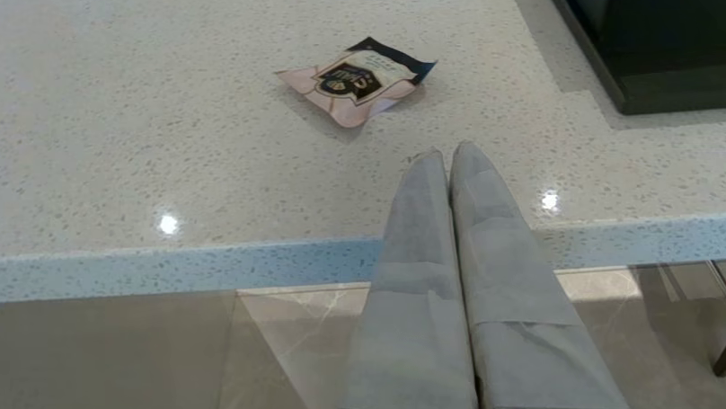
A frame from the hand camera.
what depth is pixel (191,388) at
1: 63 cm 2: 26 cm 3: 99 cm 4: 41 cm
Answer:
3
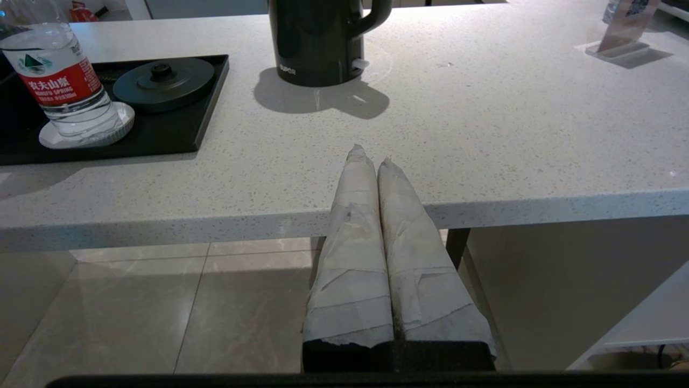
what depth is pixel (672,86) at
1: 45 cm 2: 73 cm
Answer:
1
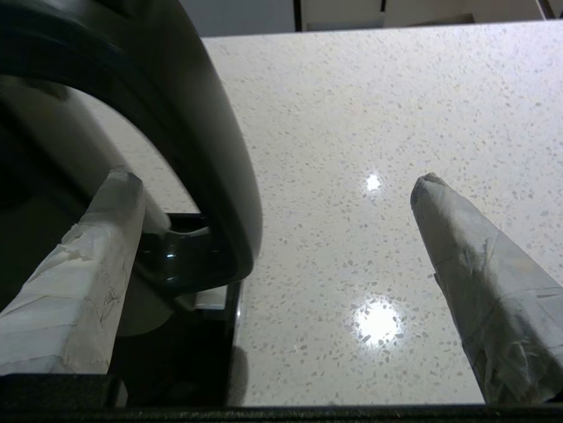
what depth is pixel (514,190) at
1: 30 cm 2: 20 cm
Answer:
1
